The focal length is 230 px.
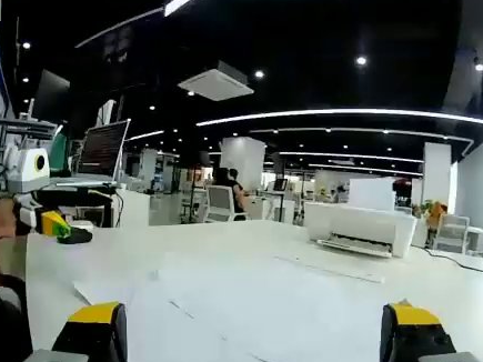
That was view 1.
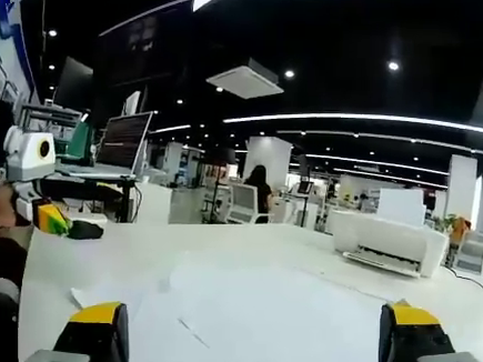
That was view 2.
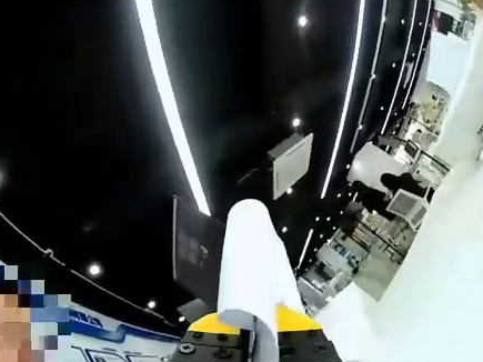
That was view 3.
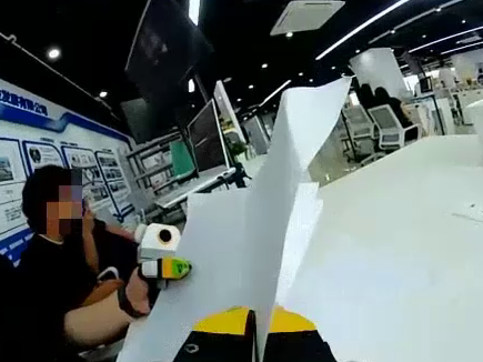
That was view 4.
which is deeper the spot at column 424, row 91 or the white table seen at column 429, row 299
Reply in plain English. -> Of the spot at column 424, row 91 and the white table seen at column 429, row 299, the more distant from the viewpoint is the spot at column 424, row 91.
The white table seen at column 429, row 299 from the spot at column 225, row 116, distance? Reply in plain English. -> The actual distance between the white table seen at column 429, row 299 and the spot at column 225, row 116 is close to 376 cm.
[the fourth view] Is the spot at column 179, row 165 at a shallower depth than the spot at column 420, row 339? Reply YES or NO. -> NO
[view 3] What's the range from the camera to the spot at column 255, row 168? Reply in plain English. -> The spot at column 255, row 168 has a depth from the camera of 352 cm.
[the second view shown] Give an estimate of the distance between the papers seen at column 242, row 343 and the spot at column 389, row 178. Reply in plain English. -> The vector from the papers seen at column 242, row 343 to the spot at column 389, row 178 has a length of 588 cm.
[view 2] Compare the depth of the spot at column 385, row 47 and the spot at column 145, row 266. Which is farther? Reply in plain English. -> As for the spot at column 385, row 47 and the spot at column 145, row 266, the farther away is the spot at column 385, row 47.
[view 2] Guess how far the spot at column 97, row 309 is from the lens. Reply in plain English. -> The camera is separated from the spot at column 97, row 309 by 8 cm.
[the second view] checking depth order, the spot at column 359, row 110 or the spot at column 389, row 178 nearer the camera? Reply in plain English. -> Looking at the spot at column 359, row 110 and the spot at column 389, row 178, the camera sits closer to the spot at column 359, row 110.
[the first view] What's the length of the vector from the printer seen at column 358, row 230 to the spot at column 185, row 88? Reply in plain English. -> The straight-line distance between the printer seen at column 358, row 230 and the spot at column 185, row 88 is 363 cm.
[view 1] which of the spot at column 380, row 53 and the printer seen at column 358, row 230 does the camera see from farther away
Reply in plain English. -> As for the spot at column 380, row 53 and the printer seen at column 358, row 230, the farther away is the spot at column 380, row 53.
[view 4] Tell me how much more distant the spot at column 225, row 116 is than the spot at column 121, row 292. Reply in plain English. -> The spot at column 225, row 116 sits deeper in the scene than the spot at column 121, row 292, by 336 cm.
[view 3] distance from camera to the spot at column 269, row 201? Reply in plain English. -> The camera is separated from the spot at column 269, row 201 by 422 cm.
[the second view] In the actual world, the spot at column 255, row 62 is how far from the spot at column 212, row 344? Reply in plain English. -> The distance from the spot at column 255, row 62 to the spot at column 212, row 344 is 346 cm.
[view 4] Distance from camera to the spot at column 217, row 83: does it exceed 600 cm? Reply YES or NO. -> NO
